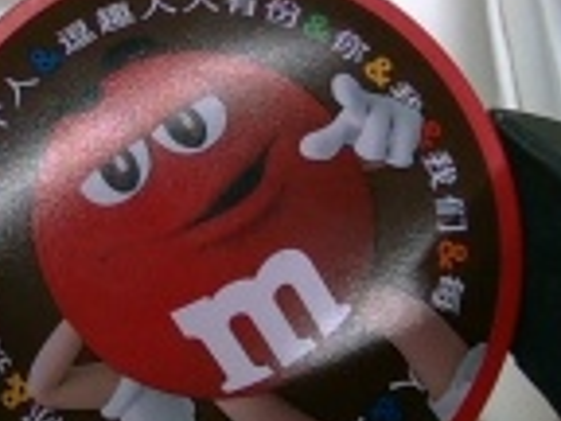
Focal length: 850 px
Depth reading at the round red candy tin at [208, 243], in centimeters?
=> 7.8 cm.
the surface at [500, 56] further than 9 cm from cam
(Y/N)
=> Y.
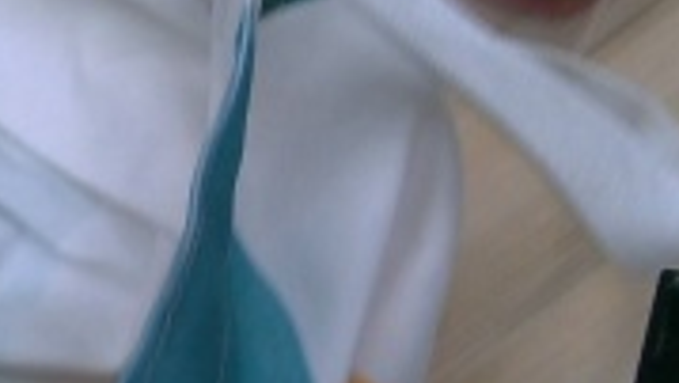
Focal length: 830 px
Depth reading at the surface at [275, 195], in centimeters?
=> 17.2 cm.
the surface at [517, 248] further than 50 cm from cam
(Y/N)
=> N.
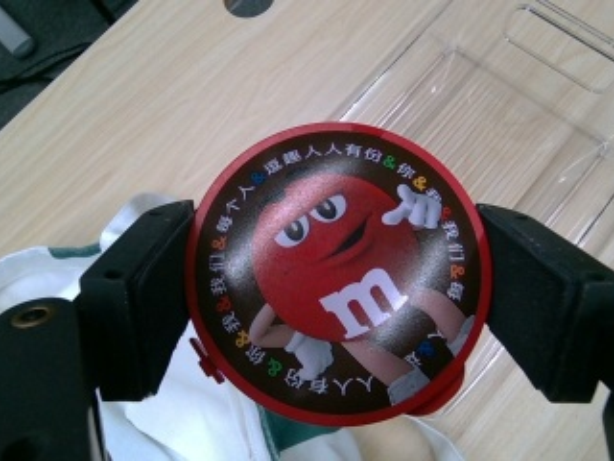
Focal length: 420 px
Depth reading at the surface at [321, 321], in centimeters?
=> 8.1 cm.
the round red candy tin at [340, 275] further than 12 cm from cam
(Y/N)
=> N.
